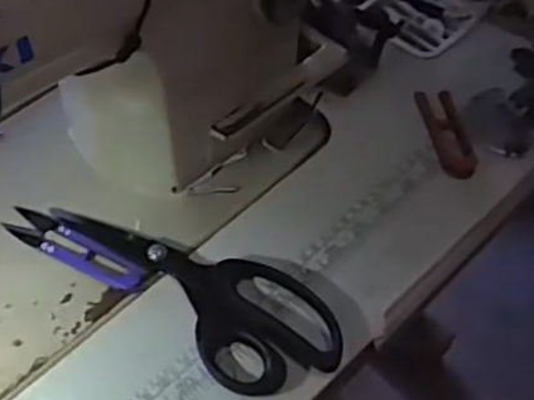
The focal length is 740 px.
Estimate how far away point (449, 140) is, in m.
0.515
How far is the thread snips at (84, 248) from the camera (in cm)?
46.8
